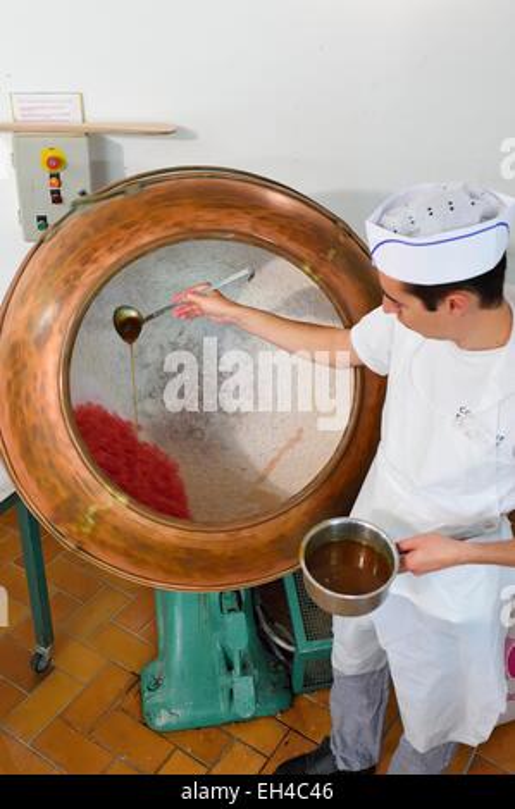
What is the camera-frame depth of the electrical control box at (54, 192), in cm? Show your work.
Edges: (31, 134), (31, 242)
Real size across the view ≈ 20.2 cm
Size in the image = 242 - 134 = 108 px
Focal length ≈ 780 px
Depth = focal length × real size / size in the image = 780 × 20.2 / 108 = 145.9 cm
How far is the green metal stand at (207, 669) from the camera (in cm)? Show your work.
Edges: (140, 679), (289, 679)
Real size across the view ≈ 31.1 cm
Size in the image = 289 - 140 = 149 px
Depth = focal length × real size / size in the image = 780 × 31.1 / 149 = 162.8 cm
